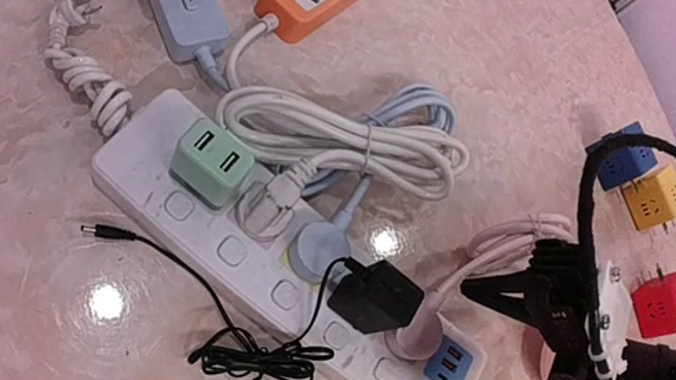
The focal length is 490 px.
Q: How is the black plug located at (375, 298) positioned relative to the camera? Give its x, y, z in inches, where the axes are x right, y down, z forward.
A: (1.0, 2.7, 10.2)
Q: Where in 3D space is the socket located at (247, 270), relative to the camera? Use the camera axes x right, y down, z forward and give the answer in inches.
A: (-1.9, 2.3, 11.2)
